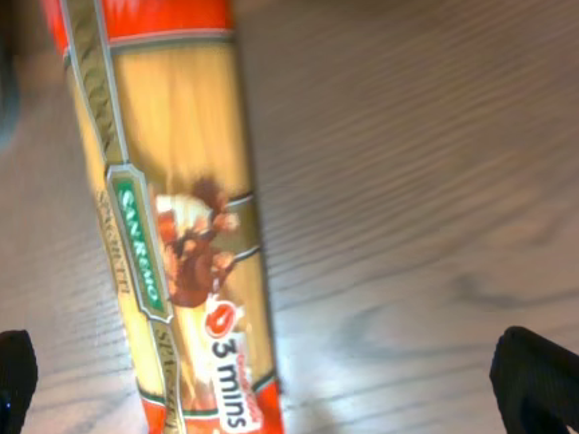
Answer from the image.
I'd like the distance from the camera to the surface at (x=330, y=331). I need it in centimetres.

Approximately 26.7 centimetres.

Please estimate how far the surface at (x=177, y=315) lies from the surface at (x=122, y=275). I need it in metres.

Straight line: 0.038 metres.

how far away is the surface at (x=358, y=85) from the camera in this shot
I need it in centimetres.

The depth is 23.2 centimetres.

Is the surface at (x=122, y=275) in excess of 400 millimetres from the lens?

No

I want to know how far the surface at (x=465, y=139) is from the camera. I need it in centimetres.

The depth is 24.4 centimetres.

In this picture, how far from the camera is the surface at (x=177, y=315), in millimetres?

About 208 millimetres.

